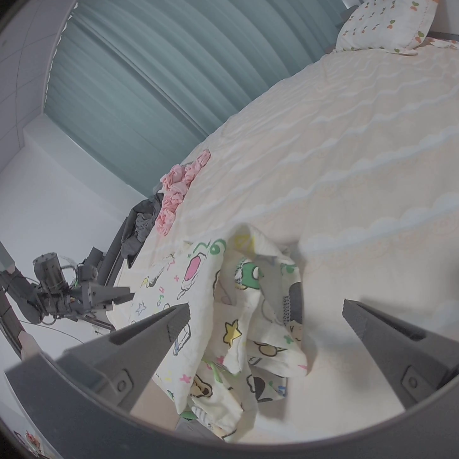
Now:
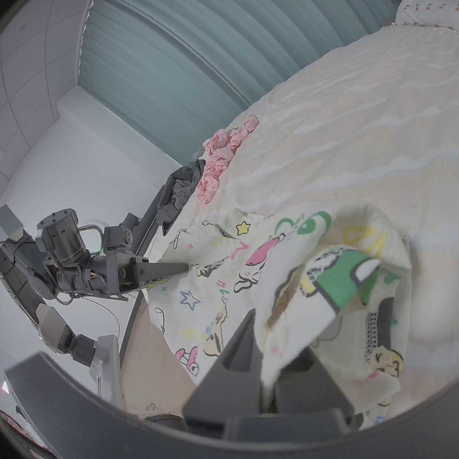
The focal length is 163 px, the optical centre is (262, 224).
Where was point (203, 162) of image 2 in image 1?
[162, 195]
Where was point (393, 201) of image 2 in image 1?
[284, 224]
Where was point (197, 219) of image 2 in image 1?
[157, 251]
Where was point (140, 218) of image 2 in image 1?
[105, 253]
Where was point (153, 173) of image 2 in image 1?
[116, 205]
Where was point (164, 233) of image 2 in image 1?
[129, 266]
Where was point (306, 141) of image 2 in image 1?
[238, 178]
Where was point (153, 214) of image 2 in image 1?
[118, 248]
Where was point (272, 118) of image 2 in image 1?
[220, 154]
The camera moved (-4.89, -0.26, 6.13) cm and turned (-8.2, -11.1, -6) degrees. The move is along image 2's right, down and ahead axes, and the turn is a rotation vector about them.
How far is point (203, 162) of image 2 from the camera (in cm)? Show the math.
Same point in image 1: (162, 195)
Lens distortion: too large to triangulate
Depth ≈ 73.0 cm
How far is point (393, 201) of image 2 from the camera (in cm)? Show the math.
Same point in image 1: (284, 224)
Lens distortion: too large to triangulate
Depth ≈ 11.4 cm
